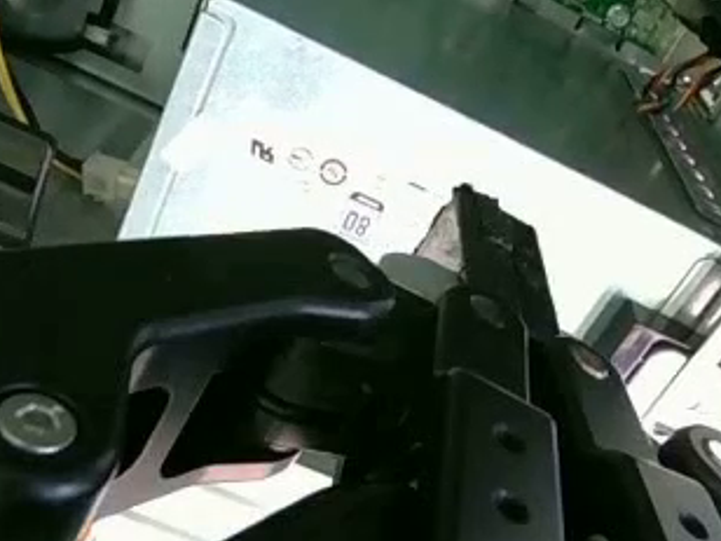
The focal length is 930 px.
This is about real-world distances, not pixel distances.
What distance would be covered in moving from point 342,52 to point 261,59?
0.02 metres

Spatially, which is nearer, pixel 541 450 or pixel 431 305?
pixel 541 450

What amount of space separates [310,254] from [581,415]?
1.52 inches

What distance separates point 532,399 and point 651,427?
0.13m

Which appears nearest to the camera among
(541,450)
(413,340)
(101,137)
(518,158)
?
(541,450)

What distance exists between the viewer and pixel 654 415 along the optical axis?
230mm

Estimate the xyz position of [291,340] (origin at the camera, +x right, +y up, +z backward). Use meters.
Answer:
(-0.008, -0.008, -0.109)

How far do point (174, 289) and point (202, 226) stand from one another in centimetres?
13.2

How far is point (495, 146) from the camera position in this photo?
0.698ft

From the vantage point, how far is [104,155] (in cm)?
30.4

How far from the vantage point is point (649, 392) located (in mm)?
227

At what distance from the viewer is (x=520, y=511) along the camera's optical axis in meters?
0.08

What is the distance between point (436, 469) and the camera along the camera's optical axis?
0.09m

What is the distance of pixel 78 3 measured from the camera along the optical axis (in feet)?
1.17

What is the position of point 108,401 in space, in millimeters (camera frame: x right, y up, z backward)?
(-22, -11, -81)

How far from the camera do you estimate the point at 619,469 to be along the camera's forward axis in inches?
3.88

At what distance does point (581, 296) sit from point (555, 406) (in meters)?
0.12

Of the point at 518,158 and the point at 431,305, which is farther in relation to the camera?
the point at 518,158

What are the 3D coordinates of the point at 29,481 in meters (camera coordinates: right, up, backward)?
(-0.025, -0.016, -0.071)

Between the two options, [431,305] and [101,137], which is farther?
[101,137]

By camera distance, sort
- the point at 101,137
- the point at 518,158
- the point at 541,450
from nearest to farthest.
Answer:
the point at 541,450
the point at 518,158
the point at 101,137

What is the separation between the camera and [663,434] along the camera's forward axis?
0.760ft

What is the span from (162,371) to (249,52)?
0.13m
